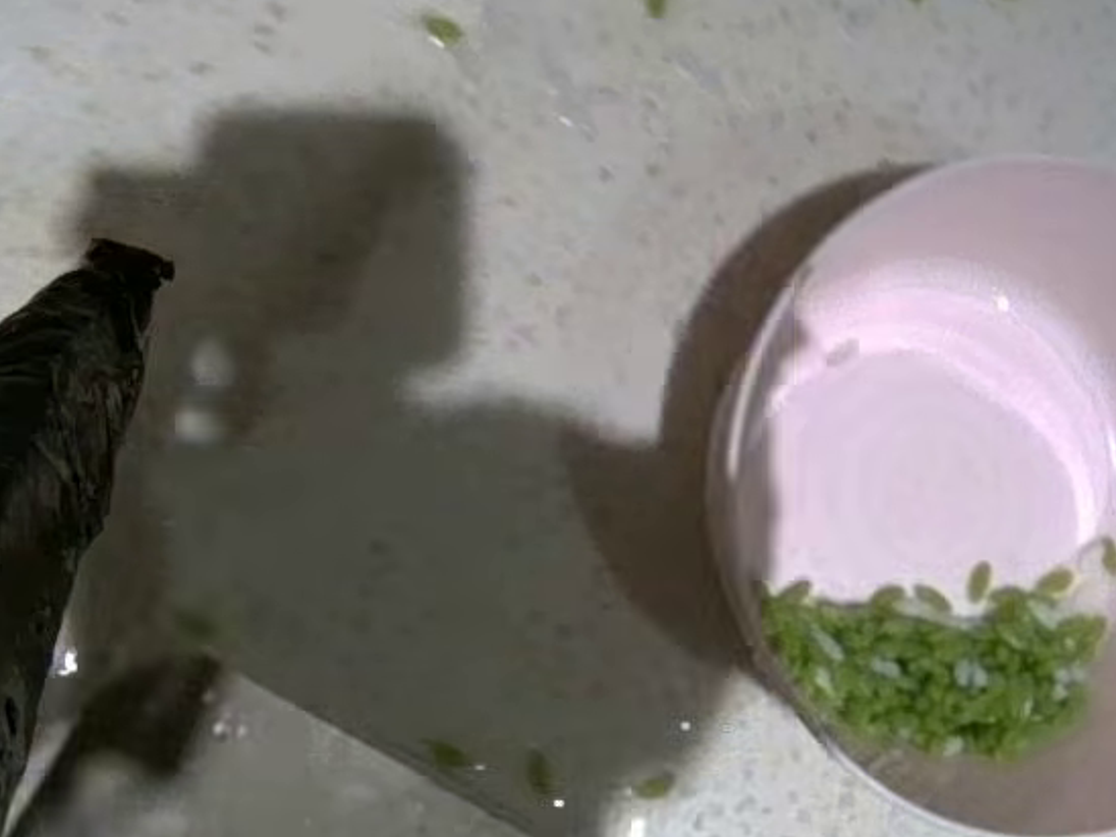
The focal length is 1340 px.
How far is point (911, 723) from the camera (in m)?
0.287
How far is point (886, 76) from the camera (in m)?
0.311
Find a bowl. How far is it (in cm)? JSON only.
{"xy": [931, 414], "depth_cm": 30.5}
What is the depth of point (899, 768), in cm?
27.8
